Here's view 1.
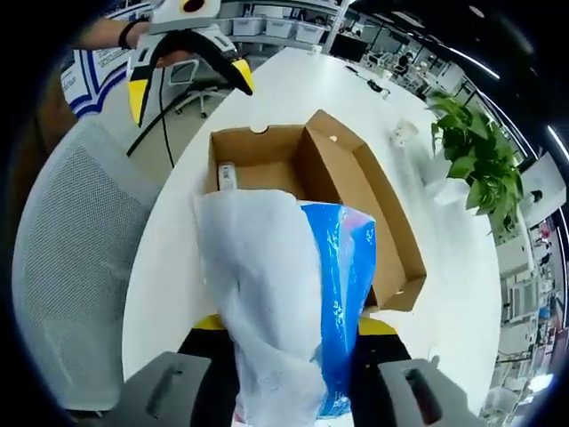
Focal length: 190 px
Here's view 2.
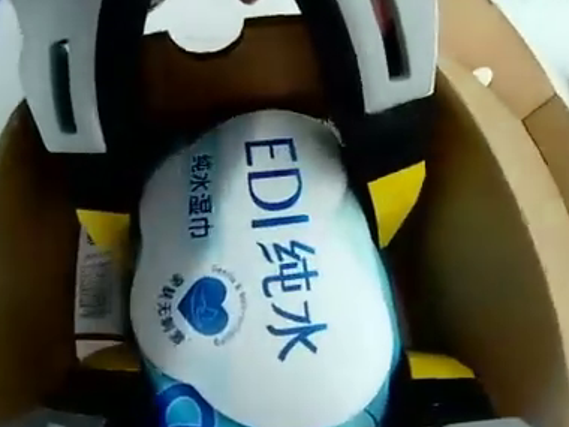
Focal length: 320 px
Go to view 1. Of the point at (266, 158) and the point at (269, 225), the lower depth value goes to the point at (269, 225).
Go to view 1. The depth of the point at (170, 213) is 261 millimetres.
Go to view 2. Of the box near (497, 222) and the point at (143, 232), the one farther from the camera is the point at (143, 232).
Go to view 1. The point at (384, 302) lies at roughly 196 millimetres from the camera.
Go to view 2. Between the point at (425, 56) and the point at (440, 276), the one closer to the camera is the point at (425, 56).
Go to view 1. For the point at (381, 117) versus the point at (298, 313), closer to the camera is the point at (298, 313).
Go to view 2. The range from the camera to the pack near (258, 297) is 82 millimetres.
